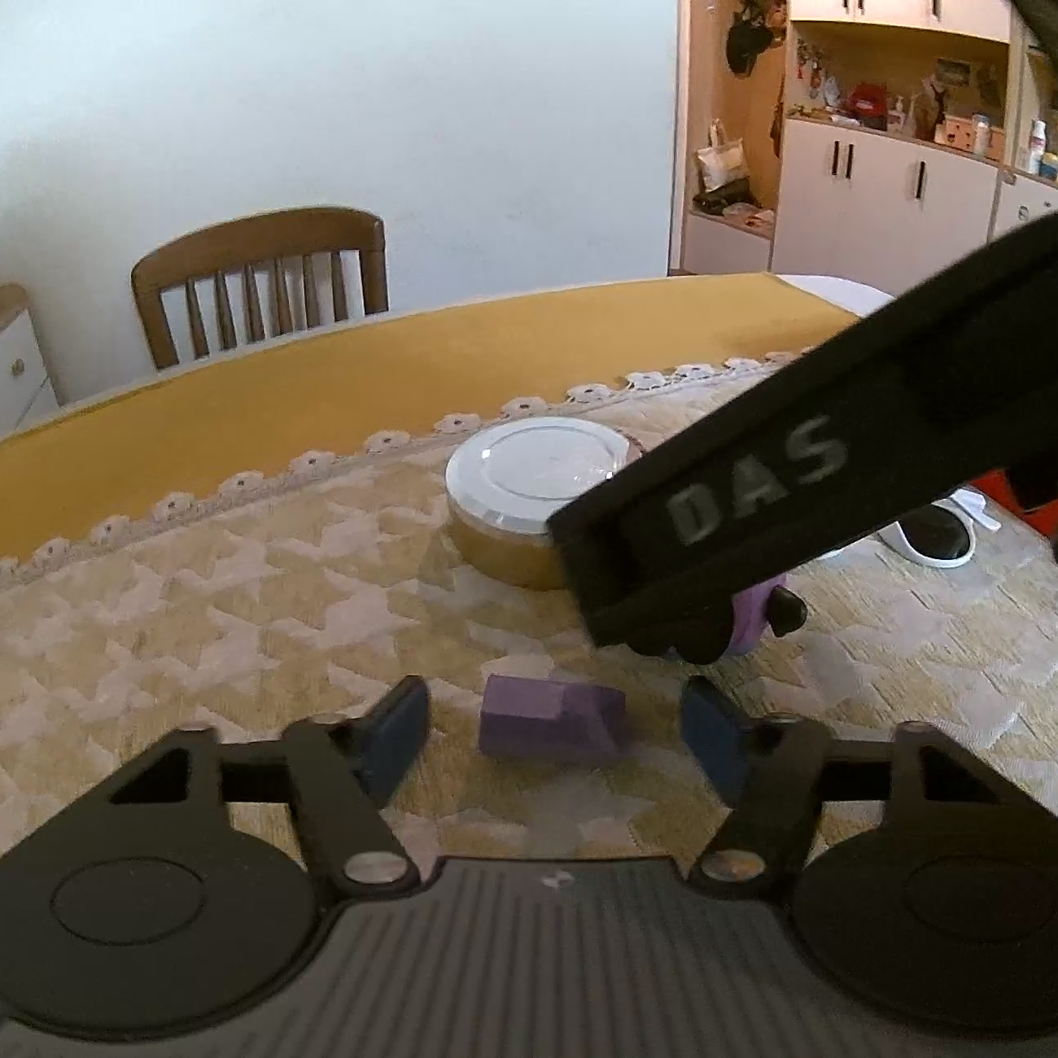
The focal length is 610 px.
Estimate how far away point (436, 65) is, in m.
0.795
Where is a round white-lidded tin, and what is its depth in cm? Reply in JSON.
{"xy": [538, 489], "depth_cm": 20.3}
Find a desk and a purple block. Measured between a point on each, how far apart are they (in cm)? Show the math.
Desk: at (155, 636), depth: about 18.0 cm
Purple block: at (550, 721), depth: about 14.4 cm
Offset across the image: about 14.0 cm
Depth offset = 18.0 - 14.4 = 3.6 cm
Distance = sqrt(offset across the image^2 + depth offset^2) = sqrt(14.0^2 + 3.6^2) = 14.5 cm
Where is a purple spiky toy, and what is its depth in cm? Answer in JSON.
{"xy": [758, 615], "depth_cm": 15.4}
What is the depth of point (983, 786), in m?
0.066
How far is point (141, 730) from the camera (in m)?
0.150
